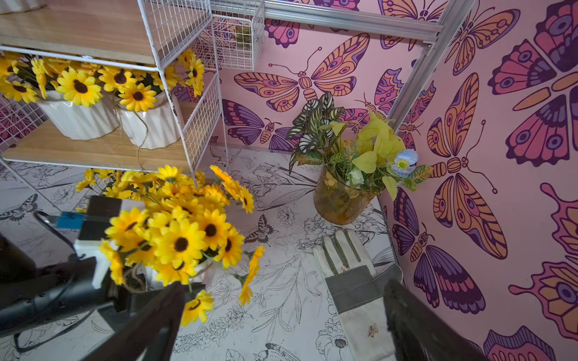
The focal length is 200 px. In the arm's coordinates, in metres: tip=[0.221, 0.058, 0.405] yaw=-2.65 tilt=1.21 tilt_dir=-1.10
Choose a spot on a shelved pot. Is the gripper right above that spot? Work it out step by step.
Shelved pot: at (83, 123)
Where the gripper would land: (271, 357)
Gap right in the picture ≈ -0.321 m
Gap up in the picture ≈ 0.251 m
Picture right, in the arm's axes = (cos(yaw), sin(yaw)) = (cos(-2.65), sin(-2.65)) = (-0.882, -0.472)
Picture up, in the arm's axes = (-sin(yaw), cos(yaw)) = (0.472, -0.882)
Move = gap right × picture right + gap up × picture up = -0.321 × (-0.882, -0.472) + 0.251 × (0.472, -0.882) = (0.402, -0.070) m
Goal = tip + move = (0.221, 0.058) + (0.402, -0.070) = (0.623, -0.012) m
Length of the move = √(0.402² + (-0.070)²) = 0.408 m
Lined up (within 0.02 m)? 0.408 ≥ 0.02, so no
